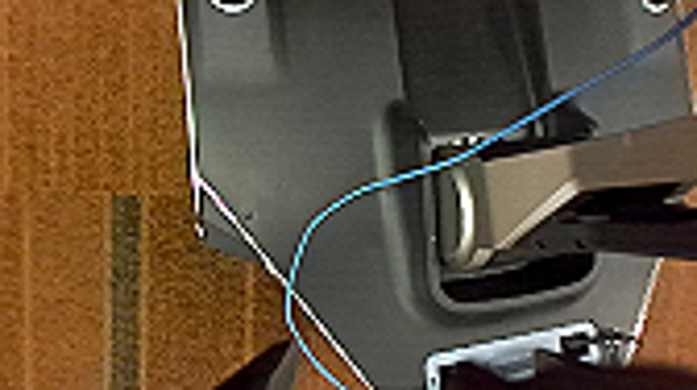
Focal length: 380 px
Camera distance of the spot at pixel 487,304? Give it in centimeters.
38.9 centimetres
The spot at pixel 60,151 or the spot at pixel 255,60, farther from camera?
the spot at pixel 60,151
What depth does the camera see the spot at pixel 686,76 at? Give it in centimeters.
50.7 centimetres
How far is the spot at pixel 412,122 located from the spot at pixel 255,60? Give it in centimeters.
17.6 centimetres
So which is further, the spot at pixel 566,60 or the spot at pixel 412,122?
the spot at pixel 566,60
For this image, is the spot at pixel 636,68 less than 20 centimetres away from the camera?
no
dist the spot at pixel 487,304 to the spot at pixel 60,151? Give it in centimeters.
66.9 centimetres
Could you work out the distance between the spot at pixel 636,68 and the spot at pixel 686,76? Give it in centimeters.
8.5 centimetres
